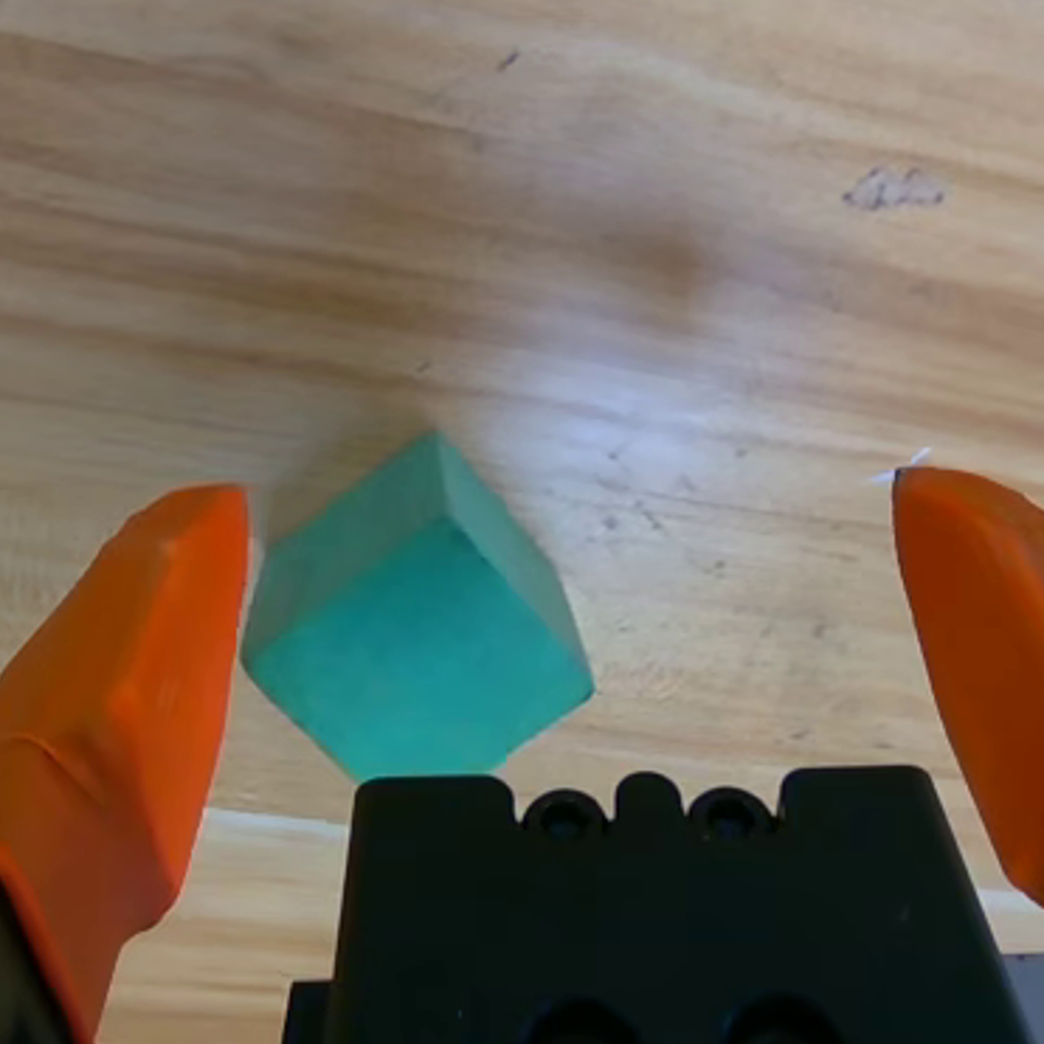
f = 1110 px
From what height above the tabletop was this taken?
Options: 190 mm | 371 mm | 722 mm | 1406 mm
190 mm
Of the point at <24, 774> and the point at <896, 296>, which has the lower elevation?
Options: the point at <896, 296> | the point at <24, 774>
the point at <896, 296>
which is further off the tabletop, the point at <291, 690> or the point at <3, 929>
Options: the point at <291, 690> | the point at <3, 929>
the point at <3, 929>
